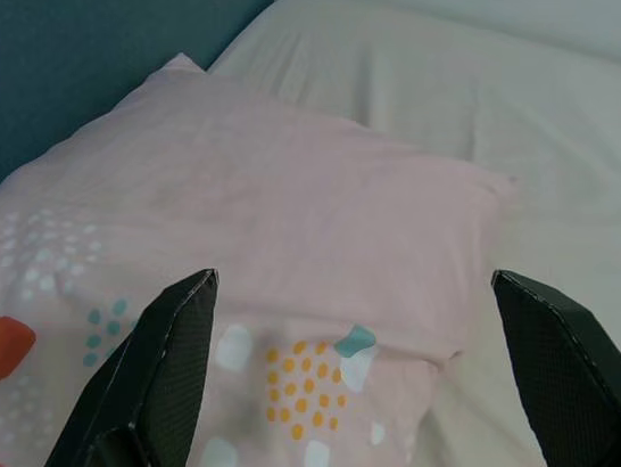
What's the z-distance of the surface at (458,416) from the camera? Answer in a sentence.
The surface at (458,416) has a depth from the camera of 14.1 inches.
please estimate depth for the surface at (336,137)
Answer in a sentence.
Looking through the camera, the surface at (336,137) is about 14.7 inches away.
I'd like the distance from the camera to the surface at (145,276). Answer in a sentence.
From where the picture was taken, the surface at (145,276) is about 10.7 inches away.
Checking: how far is the surface at (595,377) from my camera right now? Answer in a sentence.
Relative to the camera, the surface at (595,377) sits at a depth of 2.9 inches.
Tell me the distance from the viewpoint to the surface at (72,57). Answer in a sentence.
From the viewpoint of this photo, the surface at (72,57) is 15.5 inches away.
Give me the direct distance from the surface at (541,109) to the surface at (336,137). Answer in a sentence.
The 3D distance between the surface at (541,109) and the surface at (336,137) comes to 15.3 inches.
